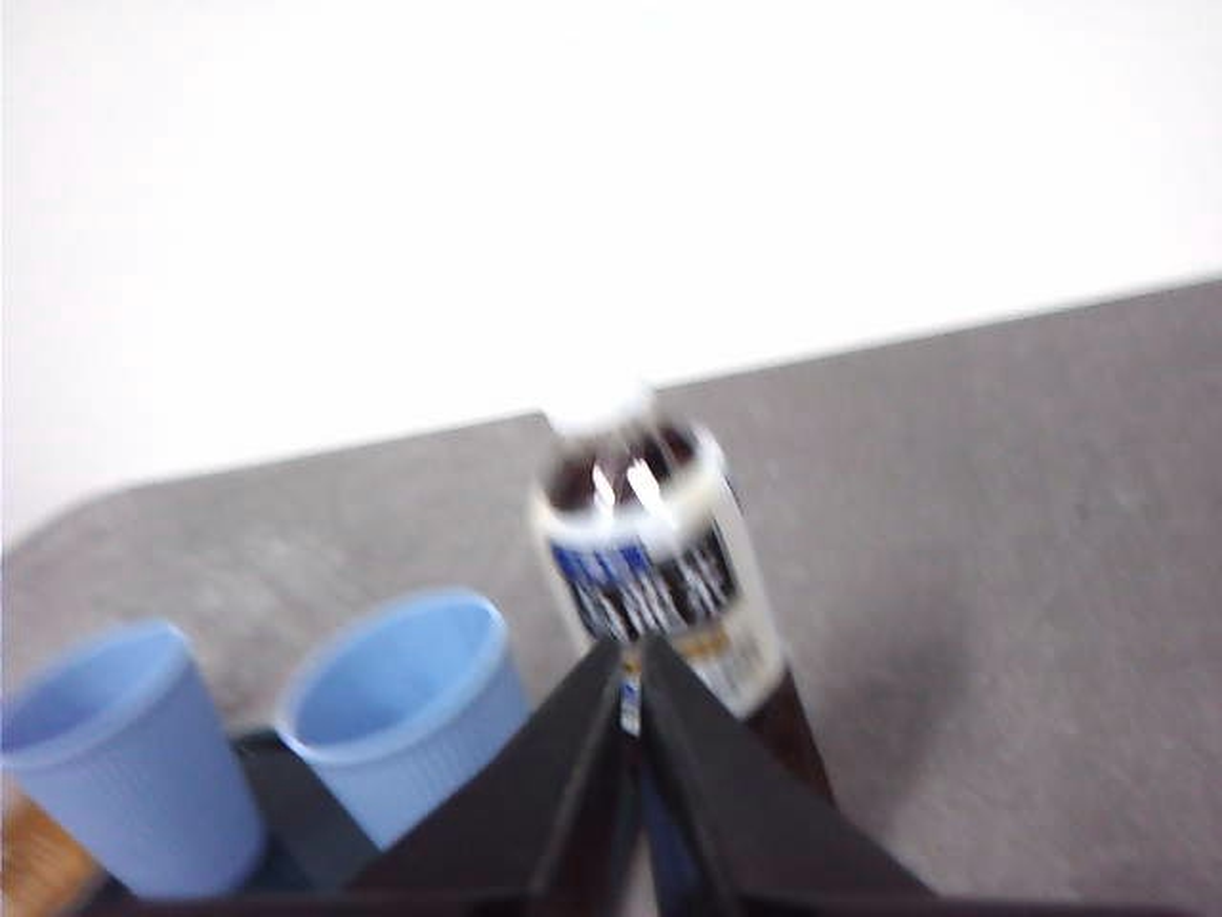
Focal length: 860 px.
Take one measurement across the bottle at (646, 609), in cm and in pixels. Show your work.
Physical size ≈ 5.8 cm
Edges: (574, 633), (759, 573)
Size in pixels = √((759 - 574)² + (633 - 573)²) = 194 px
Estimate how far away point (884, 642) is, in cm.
40.3
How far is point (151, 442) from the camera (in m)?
0.921
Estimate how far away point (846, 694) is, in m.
0.381
